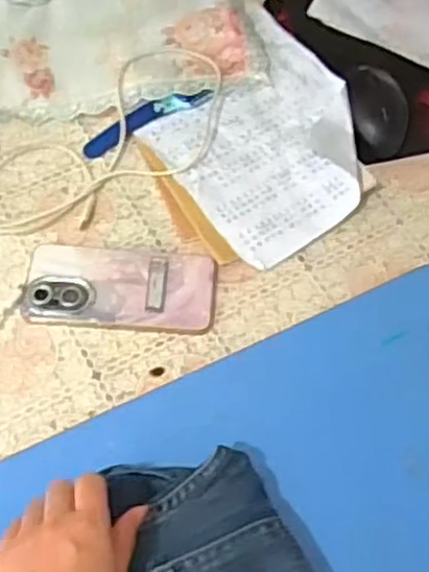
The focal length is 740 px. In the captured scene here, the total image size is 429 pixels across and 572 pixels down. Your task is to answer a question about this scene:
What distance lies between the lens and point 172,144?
0.74 m

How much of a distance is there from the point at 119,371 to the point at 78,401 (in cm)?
4.2

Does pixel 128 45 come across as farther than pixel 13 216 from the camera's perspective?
Yes

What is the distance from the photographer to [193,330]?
65.0cm

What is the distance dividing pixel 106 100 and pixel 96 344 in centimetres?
26.6

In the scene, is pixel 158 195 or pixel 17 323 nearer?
pixel 17 323

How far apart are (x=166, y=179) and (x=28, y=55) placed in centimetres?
19.0

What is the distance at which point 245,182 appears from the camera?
72.6cm

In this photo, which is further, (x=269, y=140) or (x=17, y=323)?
(x=269, y=140)

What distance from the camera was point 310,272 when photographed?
686 mm

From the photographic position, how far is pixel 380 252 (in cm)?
70.1

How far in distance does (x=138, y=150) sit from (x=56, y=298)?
0.596 feet

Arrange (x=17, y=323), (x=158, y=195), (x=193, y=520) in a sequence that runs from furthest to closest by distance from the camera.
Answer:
1. (x=158, y=195)
2. (x=17, y=323)
3. (x=193, y=520)

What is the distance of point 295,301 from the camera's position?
0.67m

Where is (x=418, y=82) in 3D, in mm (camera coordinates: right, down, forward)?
(221, -220, 799)

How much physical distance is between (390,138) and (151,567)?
1.558ft

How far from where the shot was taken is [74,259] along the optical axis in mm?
674

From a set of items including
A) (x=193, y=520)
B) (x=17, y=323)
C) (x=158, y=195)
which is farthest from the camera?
(x=158, y=195)

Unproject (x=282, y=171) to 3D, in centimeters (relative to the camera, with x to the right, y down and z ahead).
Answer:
(6.7, -11.3, 73.2)

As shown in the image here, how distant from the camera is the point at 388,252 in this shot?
2.302 feet

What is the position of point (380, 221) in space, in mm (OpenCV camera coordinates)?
(162, -63, 718)

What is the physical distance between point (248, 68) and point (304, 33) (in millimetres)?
90

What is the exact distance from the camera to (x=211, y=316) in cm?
65.5
